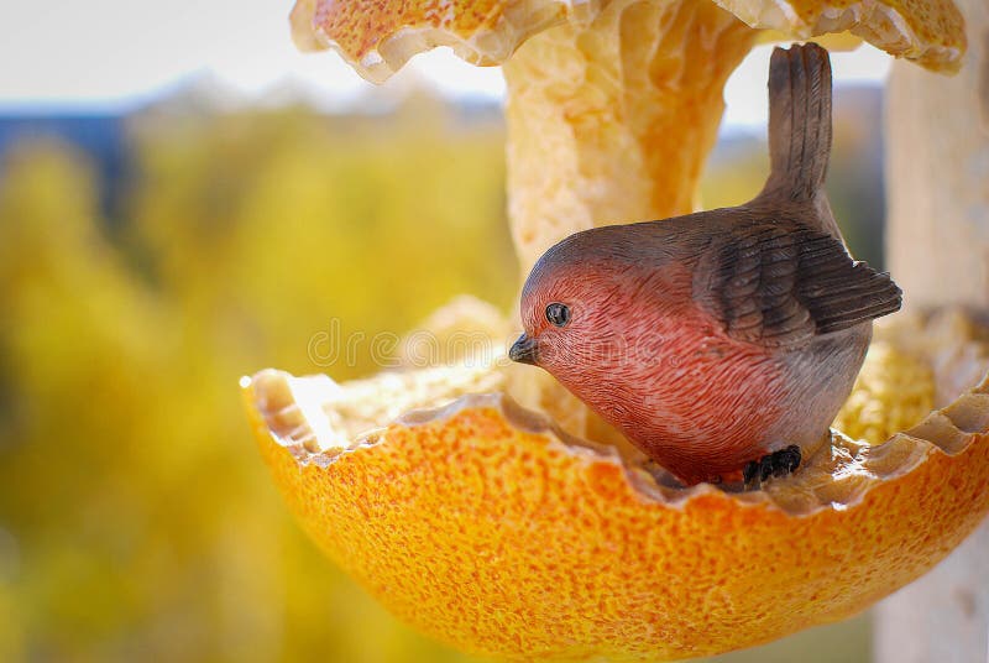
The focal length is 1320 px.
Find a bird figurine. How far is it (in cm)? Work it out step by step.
Location: (717, 311)
Opposite edges: (621, 429), (828, 62)
Apparent size = √((828 − 621)² + (429 − 62)²) = 421 px
True size ≈ 8.5 cm
Distance from the camera = focal length × true size ÷ apparent size = 1320 × 8.5 ÷ 421 = 26.7 cm
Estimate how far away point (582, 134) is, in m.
0.318
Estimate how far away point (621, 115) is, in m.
0.314
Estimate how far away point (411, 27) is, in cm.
24.8
